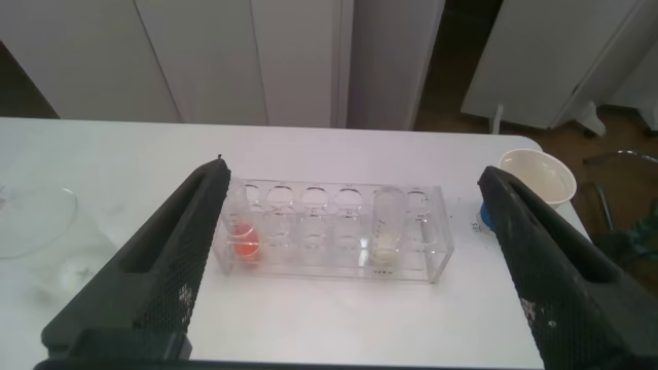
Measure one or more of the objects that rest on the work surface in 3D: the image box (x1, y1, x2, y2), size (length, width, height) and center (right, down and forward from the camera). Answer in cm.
1. clear acrylic tube rack: [212, 179, 453, 283]; [23.3, 7.6, 11.3]; [0.4, 3.7, 34.4] cm

